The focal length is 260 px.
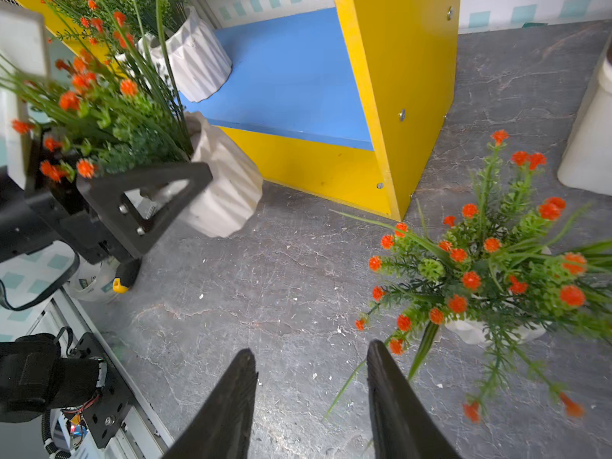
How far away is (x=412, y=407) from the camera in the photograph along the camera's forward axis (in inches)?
2.65

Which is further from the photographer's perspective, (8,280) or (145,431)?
(8,280)

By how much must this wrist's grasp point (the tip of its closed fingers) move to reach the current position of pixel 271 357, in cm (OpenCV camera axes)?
(-4.5, 10.4, 23.7)

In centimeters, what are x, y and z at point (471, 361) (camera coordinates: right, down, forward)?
(16.0, 11.9, 25.2)

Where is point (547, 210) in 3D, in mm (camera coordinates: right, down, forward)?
(122, -9, 129)

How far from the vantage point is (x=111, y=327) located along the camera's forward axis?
480 millimetres

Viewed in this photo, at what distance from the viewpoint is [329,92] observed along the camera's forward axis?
27.9 cm

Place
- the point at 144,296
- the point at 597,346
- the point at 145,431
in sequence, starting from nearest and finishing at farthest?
the point at 597,346 < the point at 145,431 < the point at 144,296

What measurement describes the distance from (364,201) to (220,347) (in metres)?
0.282

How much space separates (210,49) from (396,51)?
291 millimetres

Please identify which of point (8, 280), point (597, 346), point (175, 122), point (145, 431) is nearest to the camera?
point (175, 122)

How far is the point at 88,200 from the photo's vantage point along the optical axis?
0.163 metres

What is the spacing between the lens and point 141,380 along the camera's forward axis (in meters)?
0.403

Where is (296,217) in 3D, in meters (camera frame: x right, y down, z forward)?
(-0.016, -0.018, 0.409)

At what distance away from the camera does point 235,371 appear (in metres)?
0.080

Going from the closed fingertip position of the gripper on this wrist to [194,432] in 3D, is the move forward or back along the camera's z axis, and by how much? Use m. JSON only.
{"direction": "back", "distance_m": 0.034}

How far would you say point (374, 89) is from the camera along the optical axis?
0.585 feet

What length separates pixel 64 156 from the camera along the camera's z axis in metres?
0.169

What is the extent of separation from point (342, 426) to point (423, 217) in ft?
0.781

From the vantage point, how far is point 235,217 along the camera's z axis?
253mm

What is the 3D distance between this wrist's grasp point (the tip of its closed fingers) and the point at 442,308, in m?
0.100

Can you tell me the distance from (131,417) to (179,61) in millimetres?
483

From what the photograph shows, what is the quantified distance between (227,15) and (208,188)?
0.716 meters

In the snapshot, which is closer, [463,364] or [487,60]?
[463,364]

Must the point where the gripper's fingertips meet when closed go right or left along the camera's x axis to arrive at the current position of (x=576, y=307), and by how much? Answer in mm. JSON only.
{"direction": "right", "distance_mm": 126}

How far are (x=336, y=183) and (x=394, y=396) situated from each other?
341mm
